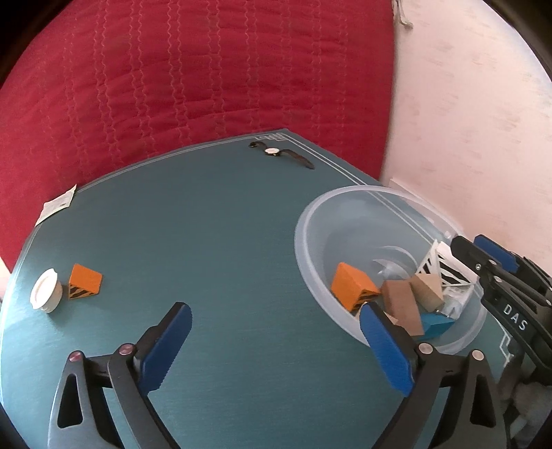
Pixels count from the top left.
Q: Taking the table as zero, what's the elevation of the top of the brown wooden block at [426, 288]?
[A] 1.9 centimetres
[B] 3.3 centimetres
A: [B]
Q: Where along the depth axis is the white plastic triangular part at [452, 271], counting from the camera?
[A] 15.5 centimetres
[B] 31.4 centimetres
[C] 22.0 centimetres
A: [A]
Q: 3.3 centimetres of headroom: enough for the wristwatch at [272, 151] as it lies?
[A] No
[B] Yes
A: [B]
